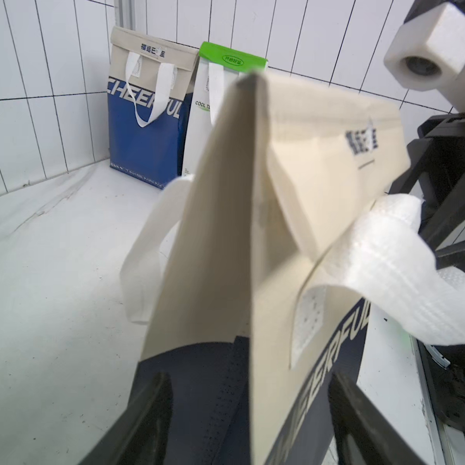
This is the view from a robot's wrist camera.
lateral correction for the takeout bag at (305, 154): right
the takeout bag at (305, 154) vertical displacement from TCP boresight, wrist camera: up: 77 mm
